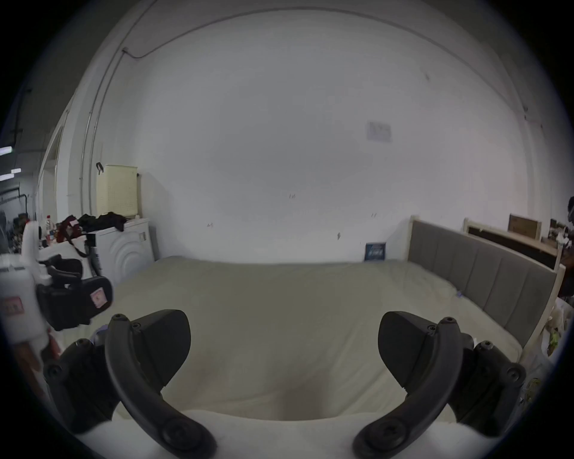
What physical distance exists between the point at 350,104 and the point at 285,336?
146.9 centimetres

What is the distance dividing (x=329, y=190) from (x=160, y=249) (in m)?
1.564

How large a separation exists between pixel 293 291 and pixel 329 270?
328 millimetres

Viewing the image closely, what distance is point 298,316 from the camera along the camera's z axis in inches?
23.99

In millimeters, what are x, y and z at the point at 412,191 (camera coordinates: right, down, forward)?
(994, -304, 1094)

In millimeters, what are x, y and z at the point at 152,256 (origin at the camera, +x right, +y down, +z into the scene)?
(-1182, 231, 1182)

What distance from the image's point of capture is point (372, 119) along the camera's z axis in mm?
1004

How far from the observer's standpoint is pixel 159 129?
1090mm

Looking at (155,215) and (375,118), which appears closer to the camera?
(375,118)

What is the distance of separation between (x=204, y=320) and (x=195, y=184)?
3.361 ft

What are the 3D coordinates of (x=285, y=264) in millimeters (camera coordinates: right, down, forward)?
(-17, 252, 1241)

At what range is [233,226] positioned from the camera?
1.221m

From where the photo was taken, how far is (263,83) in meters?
0.988

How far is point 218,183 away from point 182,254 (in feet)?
2.297

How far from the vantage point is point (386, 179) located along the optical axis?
3.590 feet

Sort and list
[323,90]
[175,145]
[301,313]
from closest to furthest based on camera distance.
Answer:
[301,313], [323,90], [175,145]

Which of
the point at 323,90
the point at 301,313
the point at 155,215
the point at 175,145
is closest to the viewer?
the point at 301,313

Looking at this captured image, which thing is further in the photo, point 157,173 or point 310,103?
point 157,173

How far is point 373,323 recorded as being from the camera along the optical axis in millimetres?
525

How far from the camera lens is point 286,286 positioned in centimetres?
85.3

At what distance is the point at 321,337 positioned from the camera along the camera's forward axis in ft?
1.622

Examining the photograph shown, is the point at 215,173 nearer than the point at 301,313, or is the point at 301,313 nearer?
the point at 301,313

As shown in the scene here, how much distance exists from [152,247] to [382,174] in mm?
2108
